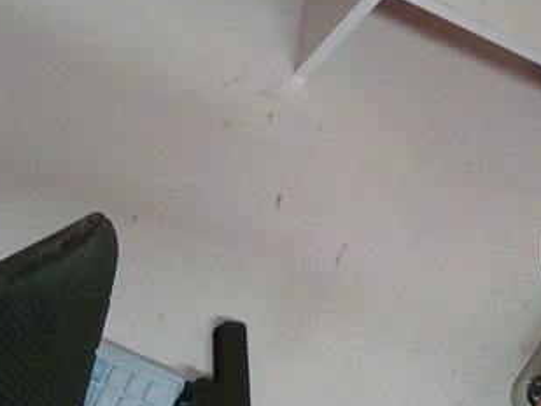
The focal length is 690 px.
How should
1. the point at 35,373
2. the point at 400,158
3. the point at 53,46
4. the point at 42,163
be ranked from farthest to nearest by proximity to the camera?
the point at 400,158 → the point at 53,46 → the point at 42,163 → the point at 35,373

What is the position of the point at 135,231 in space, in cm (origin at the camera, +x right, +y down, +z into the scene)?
(-7.9, 1.6, 42.1)

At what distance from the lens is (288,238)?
1.510 ft

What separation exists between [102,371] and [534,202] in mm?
378

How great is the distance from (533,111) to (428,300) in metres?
0.23

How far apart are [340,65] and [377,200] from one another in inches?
4.45

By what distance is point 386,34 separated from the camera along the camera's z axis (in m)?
0.57

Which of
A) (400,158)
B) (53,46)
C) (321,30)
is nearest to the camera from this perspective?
(53,46)

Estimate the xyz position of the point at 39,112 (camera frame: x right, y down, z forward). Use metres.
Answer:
(-0.137, -0.055, 0.422)

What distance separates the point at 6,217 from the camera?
0.39 m

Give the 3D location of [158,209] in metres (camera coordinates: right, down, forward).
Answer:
(-0.068, 0.003, 0.431)

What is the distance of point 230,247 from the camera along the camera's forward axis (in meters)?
0.44

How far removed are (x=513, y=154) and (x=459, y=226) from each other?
0.10 metres

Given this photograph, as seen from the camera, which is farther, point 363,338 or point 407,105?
point 407,105

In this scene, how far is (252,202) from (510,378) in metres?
0.23

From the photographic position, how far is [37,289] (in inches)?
4.54

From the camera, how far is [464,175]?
0.55m

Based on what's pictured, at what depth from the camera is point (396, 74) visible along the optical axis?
55.5 centimetres

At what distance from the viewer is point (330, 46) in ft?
1.55

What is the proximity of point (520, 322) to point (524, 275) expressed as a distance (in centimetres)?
4.0

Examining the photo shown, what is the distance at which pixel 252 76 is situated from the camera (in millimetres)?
495

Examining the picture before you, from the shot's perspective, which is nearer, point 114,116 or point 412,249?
point 114,116

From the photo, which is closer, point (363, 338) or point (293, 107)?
point (363, 338)
